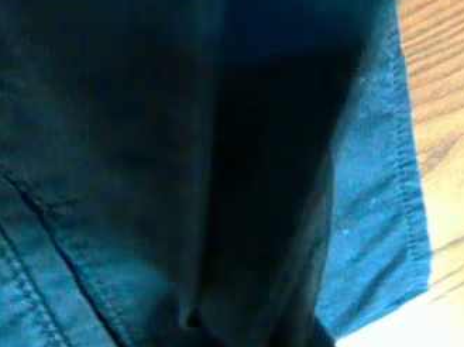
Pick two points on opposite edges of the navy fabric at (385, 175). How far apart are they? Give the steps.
Real size ~ 15.2 cm
Opposite edges: (370, 322), (400, 38)
Size in pixels = sqrt((400 - 370)**2 + (322 - 38)**2) = 286 px
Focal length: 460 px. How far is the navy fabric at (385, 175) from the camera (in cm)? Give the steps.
Distance from the camera = focal length * real size / size in pixels = 460 * 15.2 / 286 = 24.4 cm
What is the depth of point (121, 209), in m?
0.189
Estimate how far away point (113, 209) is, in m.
0.189
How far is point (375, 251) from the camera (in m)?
0.240
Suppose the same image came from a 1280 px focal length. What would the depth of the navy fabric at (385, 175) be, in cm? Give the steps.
Distance from the camera = focal length * real size / size in pixels = 1280 * 15.2 / 286 = 68.0 cm
